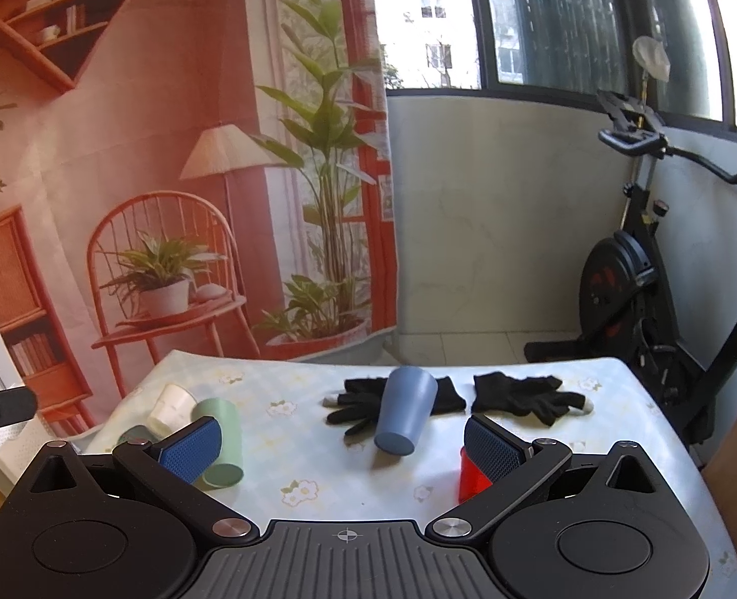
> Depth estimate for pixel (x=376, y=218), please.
about 108.4 cm
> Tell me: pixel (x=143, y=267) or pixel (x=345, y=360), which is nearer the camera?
pixel (x=143, y=267)
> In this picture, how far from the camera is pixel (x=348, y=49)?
about 84.7 cm
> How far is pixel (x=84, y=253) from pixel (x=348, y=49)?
about 85.1 cm
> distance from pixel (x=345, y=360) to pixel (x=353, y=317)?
about 15.1 cm
